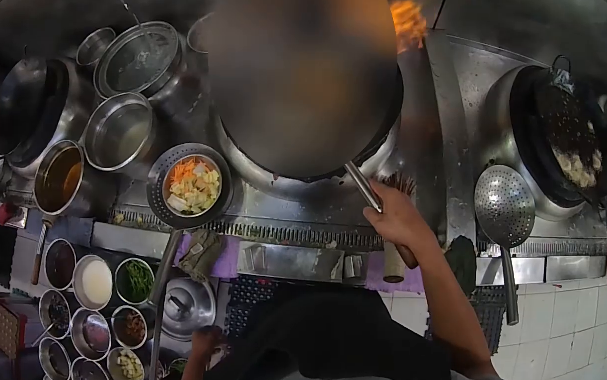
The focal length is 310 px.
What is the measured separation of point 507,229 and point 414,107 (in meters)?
0.469

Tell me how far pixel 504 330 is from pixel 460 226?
107.1 centimetres

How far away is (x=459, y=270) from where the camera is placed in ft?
2.263

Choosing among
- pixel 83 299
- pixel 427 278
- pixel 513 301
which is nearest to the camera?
pixel 427 278

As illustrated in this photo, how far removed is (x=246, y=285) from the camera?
1.460 meters

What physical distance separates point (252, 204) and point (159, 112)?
0.422 m

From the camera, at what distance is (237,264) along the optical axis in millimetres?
713

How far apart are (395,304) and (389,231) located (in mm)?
1080

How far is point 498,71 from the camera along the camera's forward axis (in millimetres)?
895

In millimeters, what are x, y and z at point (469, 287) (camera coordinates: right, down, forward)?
(437, 244, 677)

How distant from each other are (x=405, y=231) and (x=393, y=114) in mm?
295

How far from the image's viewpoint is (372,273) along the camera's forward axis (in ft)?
2.318

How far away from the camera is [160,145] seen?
0.760 metres

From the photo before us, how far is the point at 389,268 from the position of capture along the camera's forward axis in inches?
25.43

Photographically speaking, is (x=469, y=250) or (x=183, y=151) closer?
(x=469, y=250)

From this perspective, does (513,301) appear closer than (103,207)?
Yes

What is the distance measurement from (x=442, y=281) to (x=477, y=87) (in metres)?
0.785

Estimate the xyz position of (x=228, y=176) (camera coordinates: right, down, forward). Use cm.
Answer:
(-19.6, -3.7, 78.1)

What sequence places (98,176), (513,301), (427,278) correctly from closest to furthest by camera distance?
(427,278) → (513,301) → (98,176)

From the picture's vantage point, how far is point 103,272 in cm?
64.2

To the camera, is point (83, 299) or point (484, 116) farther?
point (484, 116)

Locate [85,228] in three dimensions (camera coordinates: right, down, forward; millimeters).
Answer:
(-651, 113, 738)

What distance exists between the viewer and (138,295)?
2.257 feet
